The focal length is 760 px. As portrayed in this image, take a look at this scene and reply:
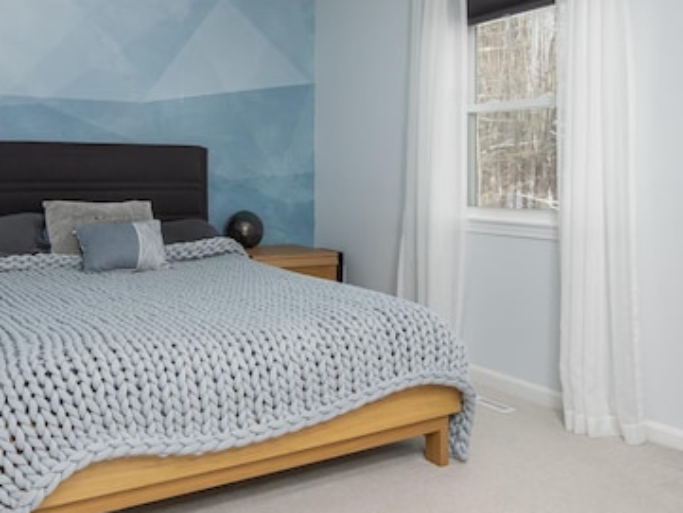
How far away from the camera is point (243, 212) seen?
5.03 meters

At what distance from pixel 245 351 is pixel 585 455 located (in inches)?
63.2

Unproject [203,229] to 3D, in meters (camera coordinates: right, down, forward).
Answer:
(-0.82, -0.16, 4.46)

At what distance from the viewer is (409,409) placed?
294cm

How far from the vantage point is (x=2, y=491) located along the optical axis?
1.99m

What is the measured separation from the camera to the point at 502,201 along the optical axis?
4.31 m

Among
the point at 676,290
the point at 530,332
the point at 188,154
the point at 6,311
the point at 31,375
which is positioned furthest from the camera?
the point at 188,154

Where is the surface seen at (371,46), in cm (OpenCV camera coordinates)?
(20, -138, 495)

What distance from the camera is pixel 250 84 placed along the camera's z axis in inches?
204

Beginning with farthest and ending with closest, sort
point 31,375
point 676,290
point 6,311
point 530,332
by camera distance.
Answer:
point 530,332 > point 676,290 > point 6,311 > point 31,375

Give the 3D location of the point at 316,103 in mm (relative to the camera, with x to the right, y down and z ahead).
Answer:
(-183, -1122, 5511)

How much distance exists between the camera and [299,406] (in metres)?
2.60

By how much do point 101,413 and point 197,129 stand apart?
3.10 meters

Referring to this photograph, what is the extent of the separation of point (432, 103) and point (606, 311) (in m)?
1.48

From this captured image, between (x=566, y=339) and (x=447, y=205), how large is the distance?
3.35 feet

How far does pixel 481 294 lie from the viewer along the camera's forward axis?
429cm

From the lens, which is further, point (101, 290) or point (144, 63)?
point (144, 63)

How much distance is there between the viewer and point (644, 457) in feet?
10.8

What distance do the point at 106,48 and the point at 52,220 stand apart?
4.11ft

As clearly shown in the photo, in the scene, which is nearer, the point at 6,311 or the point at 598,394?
the point at 6,311

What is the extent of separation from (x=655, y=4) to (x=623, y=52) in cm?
23

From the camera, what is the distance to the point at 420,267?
14.7ft

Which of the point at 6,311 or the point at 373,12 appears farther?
the point at 373,12
